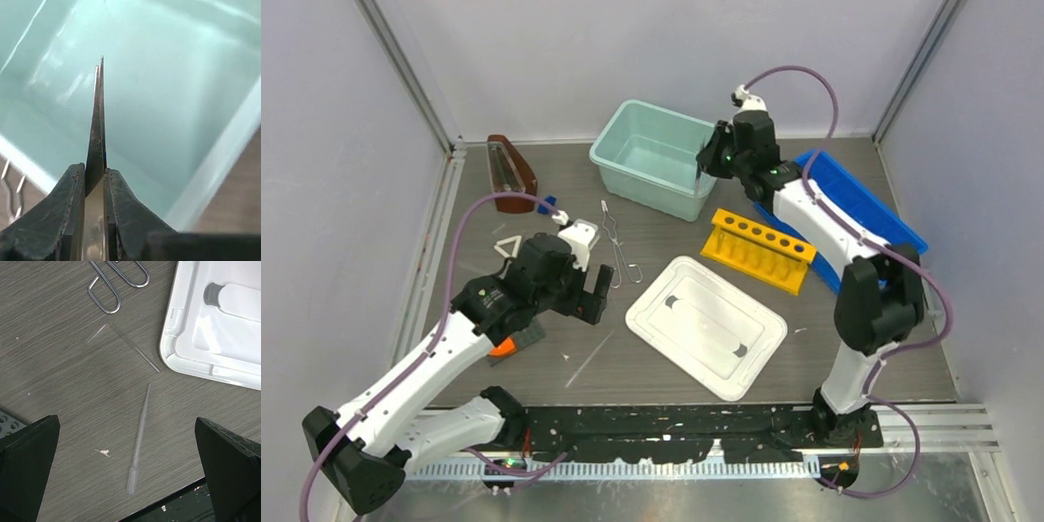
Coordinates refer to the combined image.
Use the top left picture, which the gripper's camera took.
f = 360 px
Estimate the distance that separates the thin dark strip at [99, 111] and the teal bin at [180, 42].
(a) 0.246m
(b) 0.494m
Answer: a
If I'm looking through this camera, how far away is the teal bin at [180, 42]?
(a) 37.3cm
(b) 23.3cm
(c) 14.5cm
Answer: a
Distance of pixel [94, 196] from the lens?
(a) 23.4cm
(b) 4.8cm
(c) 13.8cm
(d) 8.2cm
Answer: c
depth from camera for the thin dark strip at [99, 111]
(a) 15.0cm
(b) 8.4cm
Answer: a
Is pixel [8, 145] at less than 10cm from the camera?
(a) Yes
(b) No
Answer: b
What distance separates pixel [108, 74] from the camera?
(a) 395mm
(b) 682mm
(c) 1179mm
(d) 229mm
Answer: a
